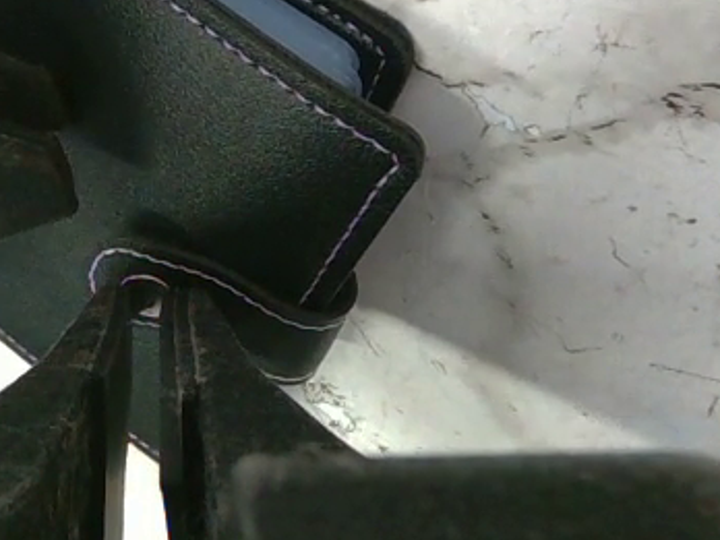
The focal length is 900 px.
the point at column 567, row 96 or the point at column 25, row 52 nearer to camera
The nearer one is the point at column 567, row 96.
Length of the straight line joining the point at column 226, row 178 and the point at column 574, row 218?
About 0.049 metres.
Given the point at column 226, row 178 and the point at column 708, row 19, return the one closer to the camera.
The point at column 708, row 19 sits closer.
So how far away from us is the point at column 464, row 358 in this picture?
0.151 metres or so.
is the point at column 627, row 147 further away than 0.27 metres from cam
Yes or no?
No.
Depth of the point at column 574, row 218 from the viewer?
I'd estimate 0.126 metres.
Say how far the point at column 708, row 19 is from the point at column 25, row 52.
Somewhere around 0.098 metres.
How far are the point at column 567, row 96 and the point at column 627, row 147 from each other?
I'd say 0.010 metres.
